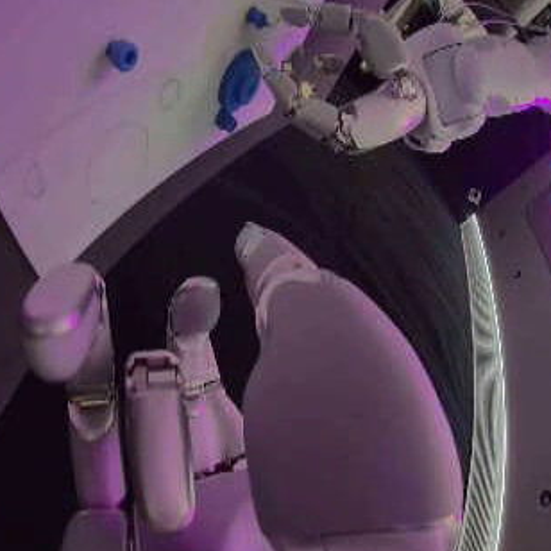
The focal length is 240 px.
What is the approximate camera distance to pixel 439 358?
1.23m

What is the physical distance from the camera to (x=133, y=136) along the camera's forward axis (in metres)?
0.16

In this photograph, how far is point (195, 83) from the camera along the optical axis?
0.621ft

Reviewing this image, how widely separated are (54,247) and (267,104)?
355 mm

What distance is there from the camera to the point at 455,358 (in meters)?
1.37

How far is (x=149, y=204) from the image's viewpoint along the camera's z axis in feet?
0.89

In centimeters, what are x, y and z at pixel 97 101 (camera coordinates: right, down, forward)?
(-10.6, -9.3, 11.3)

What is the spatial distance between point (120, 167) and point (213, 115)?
124mm

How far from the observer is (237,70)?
0.22m

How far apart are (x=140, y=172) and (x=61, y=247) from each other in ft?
0.29

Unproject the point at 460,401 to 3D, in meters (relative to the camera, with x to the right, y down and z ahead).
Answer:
(1.289, 0.623, 1.277)

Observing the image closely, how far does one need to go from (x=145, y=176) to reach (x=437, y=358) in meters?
1.55

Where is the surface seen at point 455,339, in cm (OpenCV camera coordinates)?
(130.8, 31.0, 144.9)

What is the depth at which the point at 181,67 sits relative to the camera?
161 millimetres

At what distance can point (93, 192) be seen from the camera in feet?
0.51

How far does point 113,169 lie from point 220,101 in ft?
0.42

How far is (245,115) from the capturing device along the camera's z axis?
334mm
